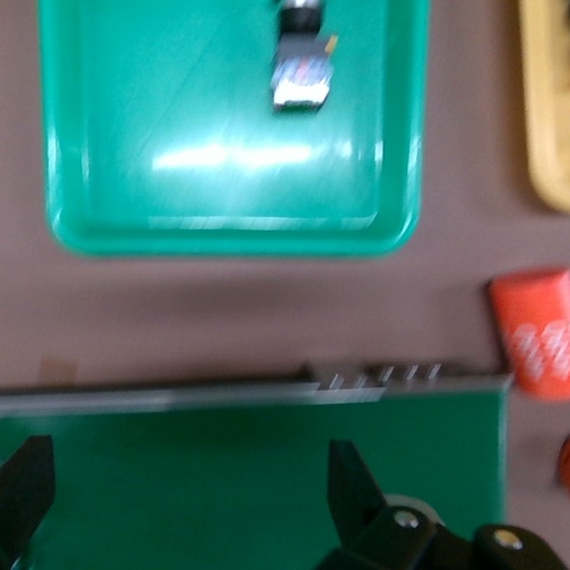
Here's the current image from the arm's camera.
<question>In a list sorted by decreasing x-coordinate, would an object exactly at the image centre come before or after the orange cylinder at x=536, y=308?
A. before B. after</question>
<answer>B</answer>
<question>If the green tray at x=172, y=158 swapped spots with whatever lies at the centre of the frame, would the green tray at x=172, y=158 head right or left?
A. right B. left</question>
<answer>A</answer>
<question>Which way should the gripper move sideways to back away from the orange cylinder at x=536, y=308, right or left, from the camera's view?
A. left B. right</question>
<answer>A</answer>
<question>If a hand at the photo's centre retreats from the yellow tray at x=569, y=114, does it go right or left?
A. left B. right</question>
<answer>A</answer>
